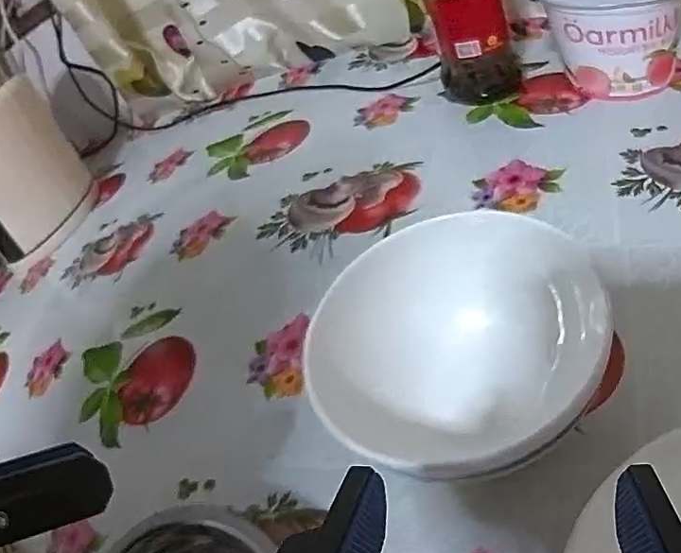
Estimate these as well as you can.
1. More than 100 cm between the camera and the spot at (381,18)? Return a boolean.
False
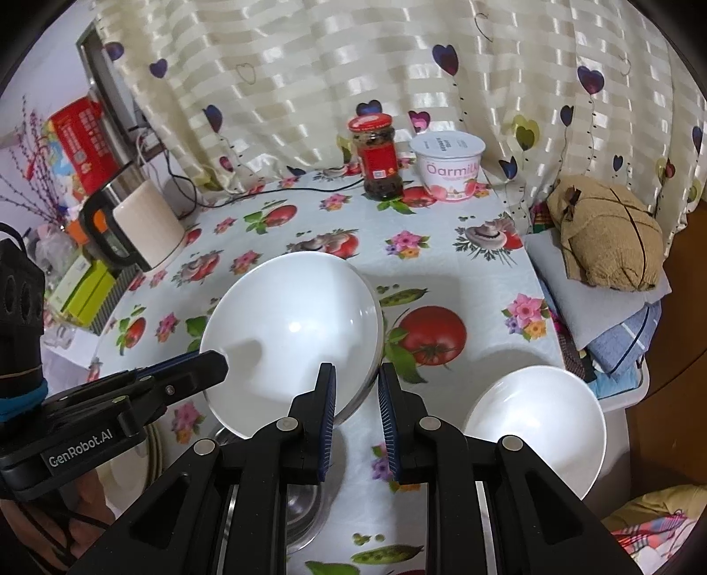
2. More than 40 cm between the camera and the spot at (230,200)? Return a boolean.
True
